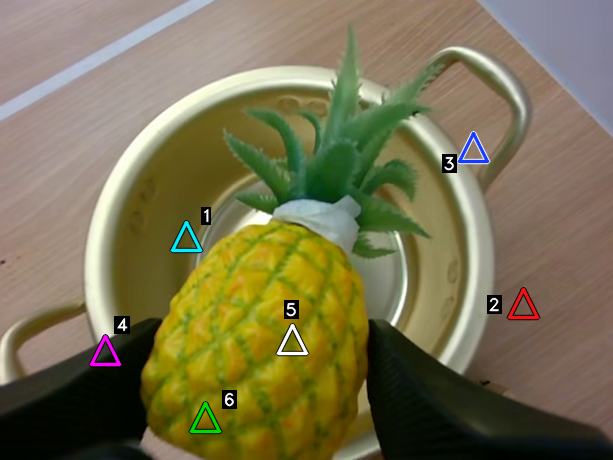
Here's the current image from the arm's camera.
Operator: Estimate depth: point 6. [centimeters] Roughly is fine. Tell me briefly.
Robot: 8 cm.
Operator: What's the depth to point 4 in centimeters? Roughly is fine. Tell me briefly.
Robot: The depth is 9 cm.
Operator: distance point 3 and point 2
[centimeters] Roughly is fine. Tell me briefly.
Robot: Looks like 10 cm.
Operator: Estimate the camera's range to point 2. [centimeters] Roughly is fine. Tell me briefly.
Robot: It's about 20 cm away.
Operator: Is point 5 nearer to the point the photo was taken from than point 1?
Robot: Yep
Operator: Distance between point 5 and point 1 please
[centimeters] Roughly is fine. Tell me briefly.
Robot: Estimated: 15 cm.
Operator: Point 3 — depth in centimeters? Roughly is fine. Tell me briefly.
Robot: Point 3 sits about 23 cm away.
